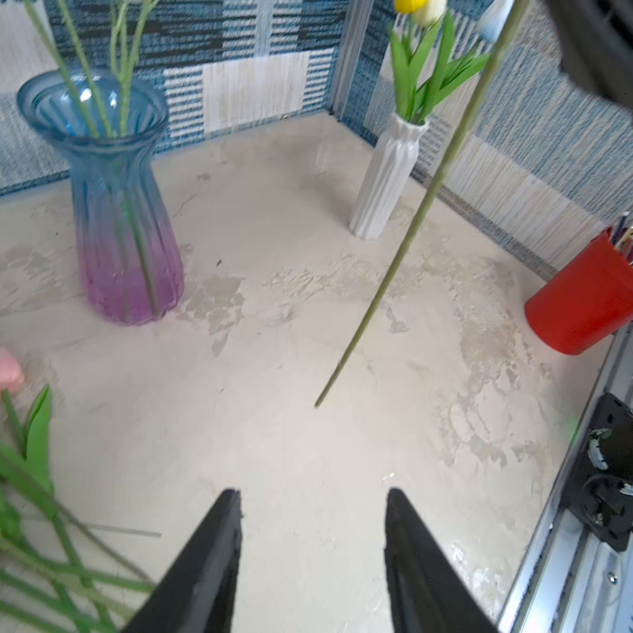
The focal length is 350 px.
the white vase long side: 0.175m
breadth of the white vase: 0.057m
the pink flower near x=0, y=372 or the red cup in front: the pink flower
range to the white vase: 0.471m
